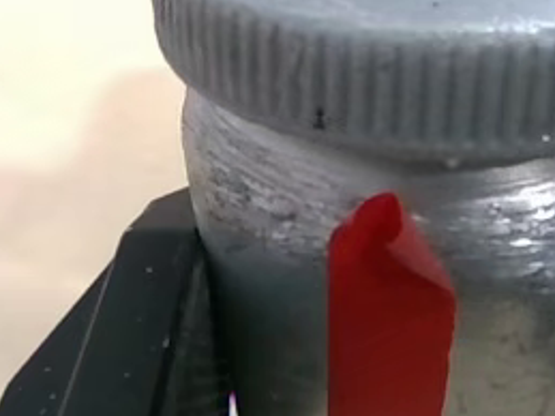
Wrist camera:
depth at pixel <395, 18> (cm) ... 5.5
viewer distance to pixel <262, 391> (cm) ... 7.8
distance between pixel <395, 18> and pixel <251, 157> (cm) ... 1.6
